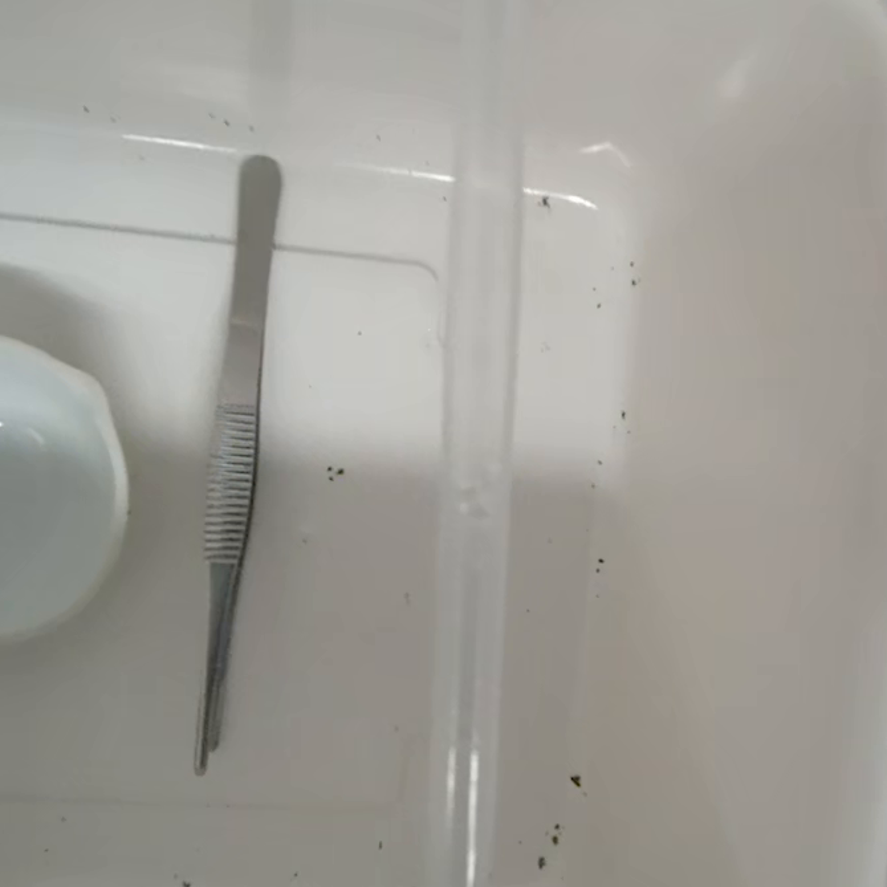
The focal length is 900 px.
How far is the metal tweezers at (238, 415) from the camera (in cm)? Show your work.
True size ≈ 15.1 cm
Endpoints: (203, 773), (264, 156)
Size in pixels = √((264 − 203)² + (773 − 156)²) = 620 px
Distance = focal length × true size ÷ size in pixels = 900 × 15.1 ÷ 620 = 21.9 cm
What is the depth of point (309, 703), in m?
0.24
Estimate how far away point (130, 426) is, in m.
0.23
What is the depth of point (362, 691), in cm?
24.2
